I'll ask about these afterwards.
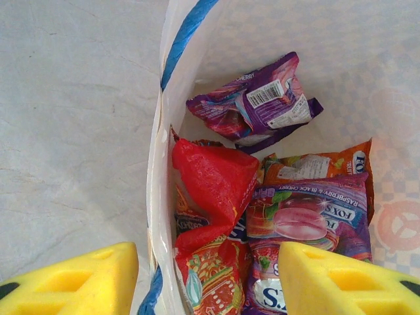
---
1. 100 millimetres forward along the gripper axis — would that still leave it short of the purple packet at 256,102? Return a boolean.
True
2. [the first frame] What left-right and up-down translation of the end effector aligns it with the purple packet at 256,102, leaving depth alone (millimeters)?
51 to the right / 8 up
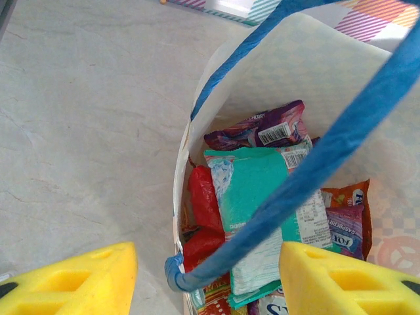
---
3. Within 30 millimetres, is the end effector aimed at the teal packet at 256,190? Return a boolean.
False
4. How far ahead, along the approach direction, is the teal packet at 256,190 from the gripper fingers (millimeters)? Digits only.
140
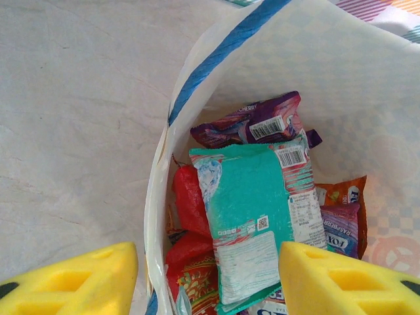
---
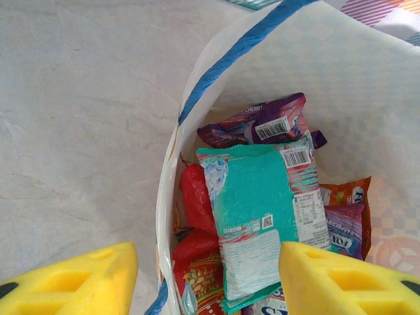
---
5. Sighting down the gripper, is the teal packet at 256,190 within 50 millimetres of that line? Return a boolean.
False
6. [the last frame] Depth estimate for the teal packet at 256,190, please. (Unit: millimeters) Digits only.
231
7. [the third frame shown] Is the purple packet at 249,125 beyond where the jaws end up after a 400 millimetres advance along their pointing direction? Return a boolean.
False
